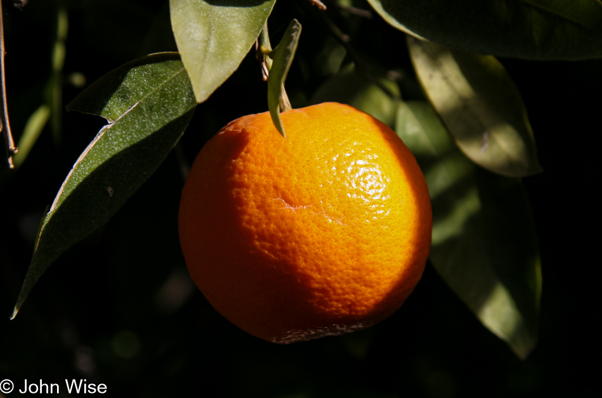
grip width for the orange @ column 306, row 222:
7.2 centimeters.
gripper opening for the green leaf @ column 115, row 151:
3.1 centimeters.
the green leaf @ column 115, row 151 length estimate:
9.0 centimeters.
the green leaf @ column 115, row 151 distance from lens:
19.3 centimeters.
